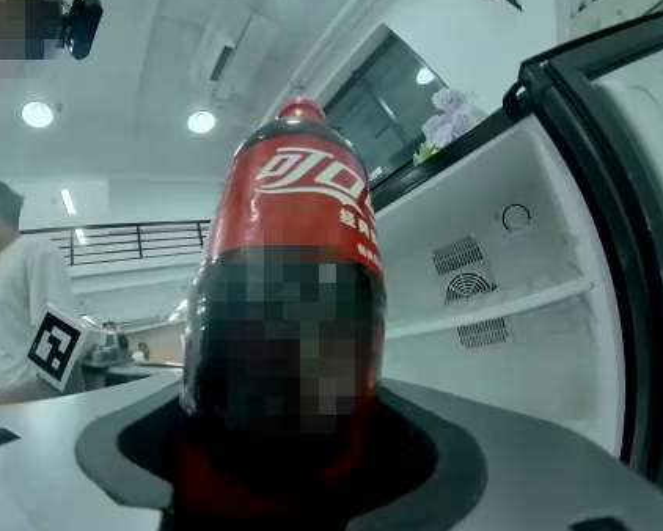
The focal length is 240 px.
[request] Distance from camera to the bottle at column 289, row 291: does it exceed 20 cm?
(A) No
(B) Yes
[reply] A
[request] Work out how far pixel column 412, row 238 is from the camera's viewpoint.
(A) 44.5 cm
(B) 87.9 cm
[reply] A
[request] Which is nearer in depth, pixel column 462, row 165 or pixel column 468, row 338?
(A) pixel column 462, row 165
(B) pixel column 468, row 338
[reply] A
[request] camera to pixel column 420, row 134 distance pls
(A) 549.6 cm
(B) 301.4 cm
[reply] B
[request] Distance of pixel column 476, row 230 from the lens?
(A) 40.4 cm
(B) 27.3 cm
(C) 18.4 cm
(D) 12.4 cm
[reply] A
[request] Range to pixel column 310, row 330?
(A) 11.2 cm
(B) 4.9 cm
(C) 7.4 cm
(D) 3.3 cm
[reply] C
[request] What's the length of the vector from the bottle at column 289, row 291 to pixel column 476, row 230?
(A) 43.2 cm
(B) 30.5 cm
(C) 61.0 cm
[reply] A
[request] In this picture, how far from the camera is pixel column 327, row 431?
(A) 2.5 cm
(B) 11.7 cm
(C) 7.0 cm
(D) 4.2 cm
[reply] C
